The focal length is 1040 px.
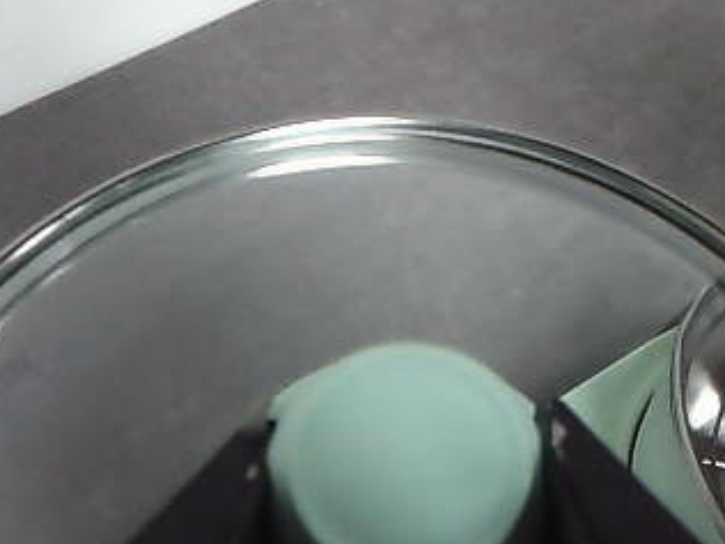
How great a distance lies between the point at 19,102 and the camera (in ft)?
1.898

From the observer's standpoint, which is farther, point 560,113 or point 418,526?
point 560,113

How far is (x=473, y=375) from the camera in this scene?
113 mm

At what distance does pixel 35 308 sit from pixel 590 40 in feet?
1.563

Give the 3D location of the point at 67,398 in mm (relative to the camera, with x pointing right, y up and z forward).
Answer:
(-47, -20, 172)

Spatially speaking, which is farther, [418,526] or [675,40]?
[675,40]

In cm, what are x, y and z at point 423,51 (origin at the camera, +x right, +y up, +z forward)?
(3.5, 12.6, 58.5)

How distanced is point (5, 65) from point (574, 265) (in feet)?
1.037

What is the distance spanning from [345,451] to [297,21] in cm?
52.3

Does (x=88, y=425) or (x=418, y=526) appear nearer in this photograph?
(x=418, y=526)

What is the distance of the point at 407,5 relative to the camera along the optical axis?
603 mm

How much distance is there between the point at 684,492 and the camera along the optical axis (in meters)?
0.336

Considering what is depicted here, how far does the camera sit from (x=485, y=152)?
0.584 feet

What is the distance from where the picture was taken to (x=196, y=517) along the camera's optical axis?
0.097 m

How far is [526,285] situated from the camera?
1.428 ft

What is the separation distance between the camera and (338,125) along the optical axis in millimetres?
182

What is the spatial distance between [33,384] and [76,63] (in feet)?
1.450

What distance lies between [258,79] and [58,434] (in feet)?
1.429

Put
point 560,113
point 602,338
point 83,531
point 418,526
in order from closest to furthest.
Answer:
point 418,526, point 83,531, point 602,338, point 560,113

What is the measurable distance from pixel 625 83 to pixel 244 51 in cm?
21.7

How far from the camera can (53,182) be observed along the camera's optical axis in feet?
1.827

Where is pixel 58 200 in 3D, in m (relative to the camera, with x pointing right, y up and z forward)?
(-0.158, 0.038, 0.550)

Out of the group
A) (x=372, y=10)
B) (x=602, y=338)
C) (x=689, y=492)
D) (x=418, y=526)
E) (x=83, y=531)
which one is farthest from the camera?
(x=372, y=10)
